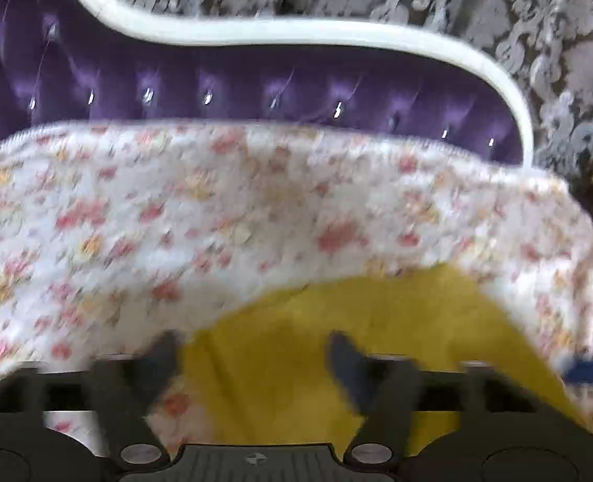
Query: What's the camera's distance to pixel (417, 299)? Roughly is fine.
Result: Looks like 259 mm.
Query: Could you figure out which of pixel (48, 76) and pixel (94, 309) is farther away?
Result: Pixel (48, 76) sits farther back.
Query: By how much does the camera's distance to pixel (454, 278) exceed its distance to pixel (206, 391)? Roughly is fine.
Result: That's about 86 mm.
Query: Compute the depth of pixel (62, 61) in camera coordinates. Roughly is fine.
Result: It's roughly 453 mm from the lens.
Query: What is the distance between the camera and pixel (313, 291)? Roughly is fine.
Result: About 258 mm.
